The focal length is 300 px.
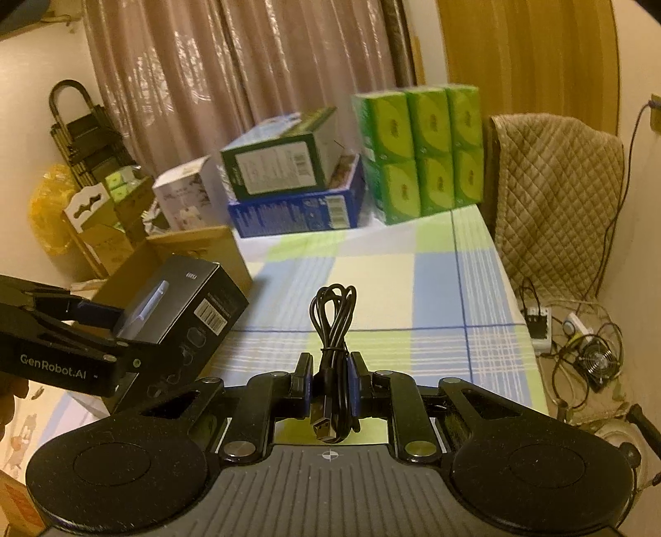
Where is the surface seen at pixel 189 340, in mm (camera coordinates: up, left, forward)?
(-36, 91, 184)

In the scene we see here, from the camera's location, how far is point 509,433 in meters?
0.055

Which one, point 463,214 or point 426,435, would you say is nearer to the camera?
point 426,435

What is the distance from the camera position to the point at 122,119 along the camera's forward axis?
4.913 ft

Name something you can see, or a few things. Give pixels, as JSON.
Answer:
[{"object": "coiled black cable", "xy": [332, 331]}]

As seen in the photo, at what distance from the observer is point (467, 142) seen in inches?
20.89

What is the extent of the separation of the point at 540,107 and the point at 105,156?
2251mm

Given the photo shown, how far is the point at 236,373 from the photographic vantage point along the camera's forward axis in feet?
1.363

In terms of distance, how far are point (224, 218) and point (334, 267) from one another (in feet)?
1.170

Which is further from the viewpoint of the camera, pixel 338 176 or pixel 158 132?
pixel 158 132

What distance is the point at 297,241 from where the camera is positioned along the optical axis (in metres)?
0.640

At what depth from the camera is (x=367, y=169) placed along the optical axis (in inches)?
23.32

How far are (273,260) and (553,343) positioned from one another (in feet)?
2.382

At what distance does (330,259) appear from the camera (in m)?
0.570

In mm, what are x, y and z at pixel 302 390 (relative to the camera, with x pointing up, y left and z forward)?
(-33, 8, 93)

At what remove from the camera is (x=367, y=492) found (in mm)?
45

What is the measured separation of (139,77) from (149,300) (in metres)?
1.943

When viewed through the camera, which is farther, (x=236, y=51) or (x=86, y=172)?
(x=86, y=172)
